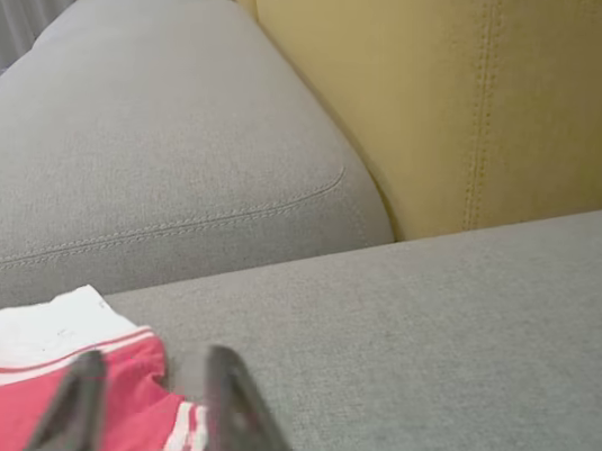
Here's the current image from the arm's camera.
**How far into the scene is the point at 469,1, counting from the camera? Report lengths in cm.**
39.5

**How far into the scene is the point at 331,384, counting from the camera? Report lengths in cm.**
21.1

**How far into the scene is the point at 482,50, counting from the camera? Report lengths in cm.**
40.2

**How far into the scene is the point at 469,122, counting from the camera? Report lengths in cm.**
42.6

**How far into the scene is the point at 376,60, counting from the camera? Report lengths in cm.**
53.5

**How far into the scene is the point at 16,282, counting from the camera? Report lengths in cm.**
42.7

